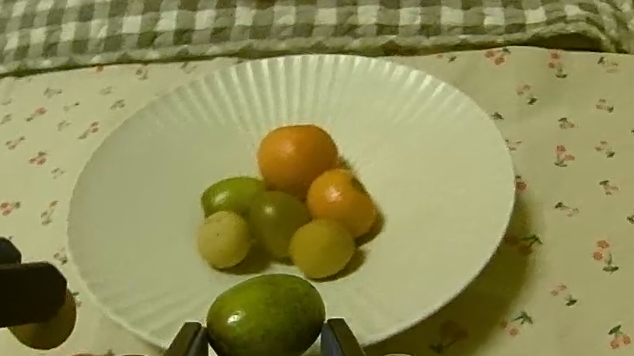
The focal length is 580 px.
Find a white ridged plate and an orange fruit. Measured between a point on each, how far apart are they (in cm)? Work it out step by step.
White ridged plate: pixel (419, 144), depth ≈ 29.1 cm
Orange fruit: pixel (294, 154), depth ≈ 28.1 cm
Gap across the image ≈ 6.5 cm
Depth gap = 29.1 - 28.1 = 1.0 cm
Total distance = √(gap across the image² + depth gap²) = √(6.5² + 1.0²) = 6.6 cm
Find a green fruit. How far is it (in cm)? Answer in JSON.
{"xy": [267, 319], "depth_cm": 13.4}
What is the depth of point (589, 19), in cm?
34.1
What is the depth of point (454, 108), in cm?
28.8
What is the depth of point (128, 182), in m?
0.296
